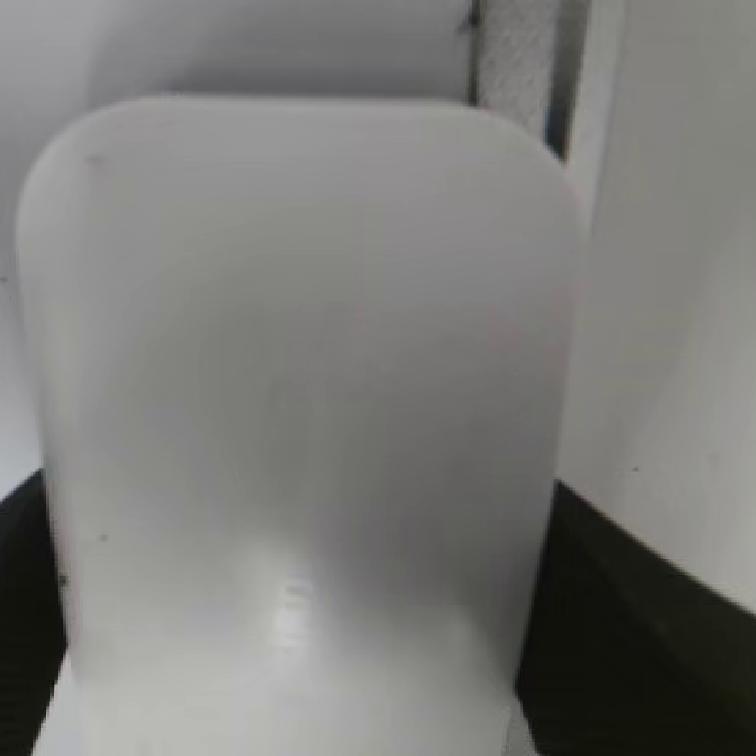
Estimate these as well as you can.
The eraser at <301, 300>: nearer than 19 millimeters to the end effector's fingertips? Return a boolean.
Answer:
false
